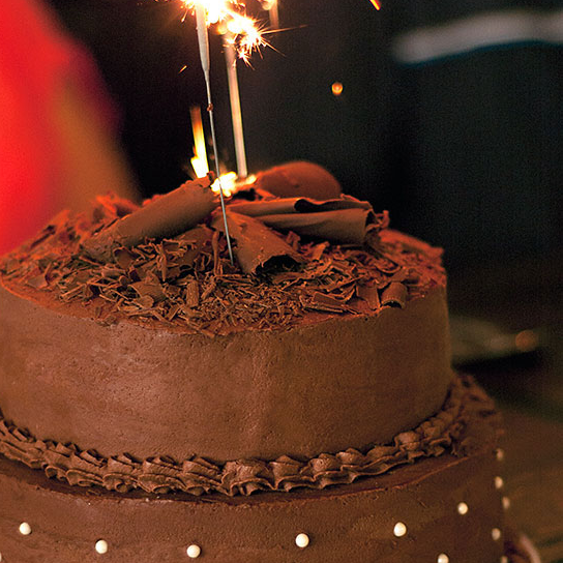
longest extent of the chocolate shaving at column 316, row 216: 0.068 m
